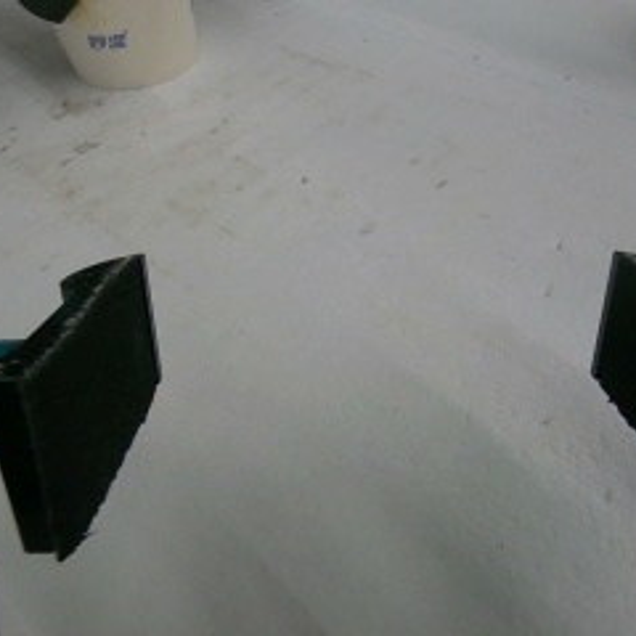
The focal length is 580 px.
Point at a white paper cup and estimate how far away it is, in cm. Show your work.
Position in the image: (125, 38)
Edges: (62, 43), (194, 43)
Size in the image = 194 - 62 = 132 px
Real size ~ 5.1 cm
Depth = focal length * real size / size in the image = 580 * 5.1 / 132 = 22.4 cm
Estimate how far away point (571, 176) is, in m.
0.185
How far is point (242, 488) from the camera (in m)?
0.122
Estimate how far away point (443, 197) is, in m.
0.180
